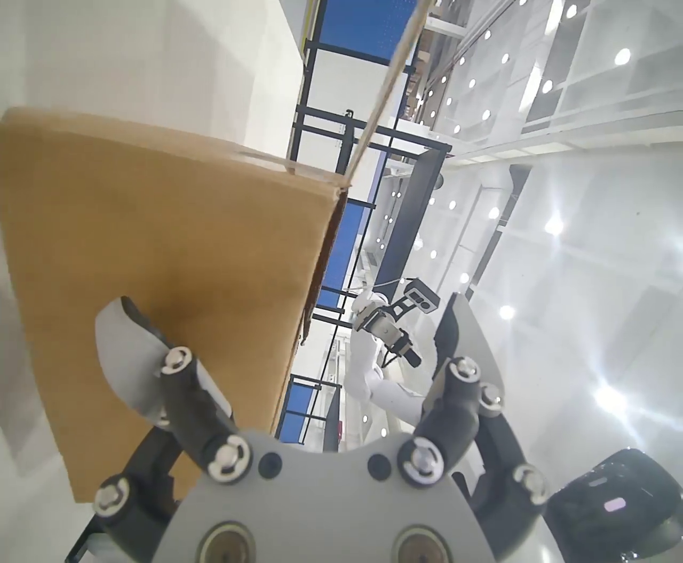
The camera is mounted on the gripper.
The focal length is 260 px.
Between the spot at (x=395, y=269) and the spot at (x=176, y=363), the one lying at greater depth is the spot at (x=395, y=269).
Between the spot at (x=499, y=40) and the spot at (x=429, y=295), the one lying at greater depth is the spot at (x=499, y=40).
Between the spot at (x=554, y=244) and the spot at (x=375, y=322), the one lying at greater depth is the spot at (x=554, y=244).
